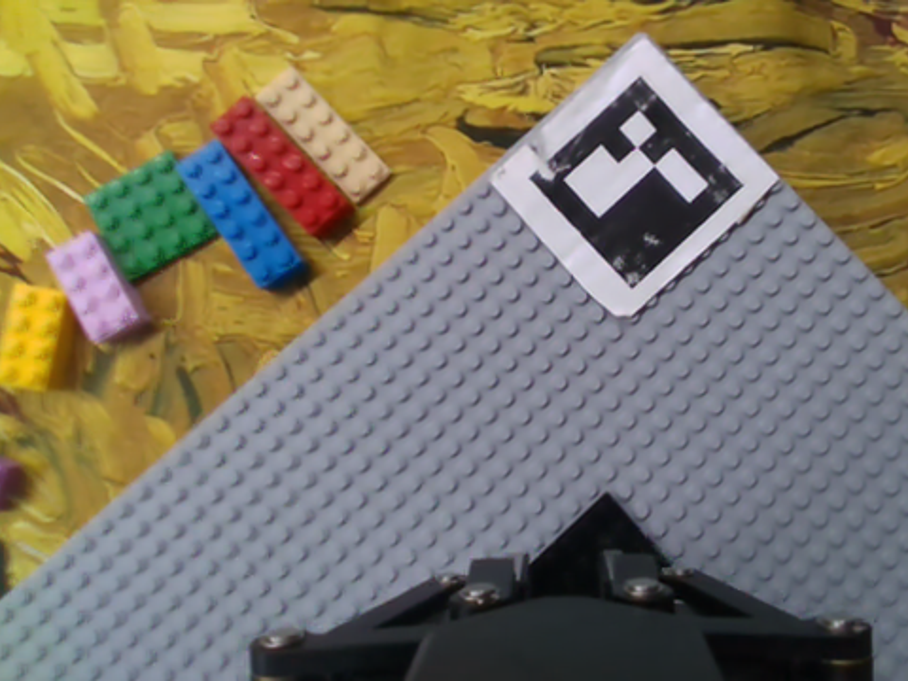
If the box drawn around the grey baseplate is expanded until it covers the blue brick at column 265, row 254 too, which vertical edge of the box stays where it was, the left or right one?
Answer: right
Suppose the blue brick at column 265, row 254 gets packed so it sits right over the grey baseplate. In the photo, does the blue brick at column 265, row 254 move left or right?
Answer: right
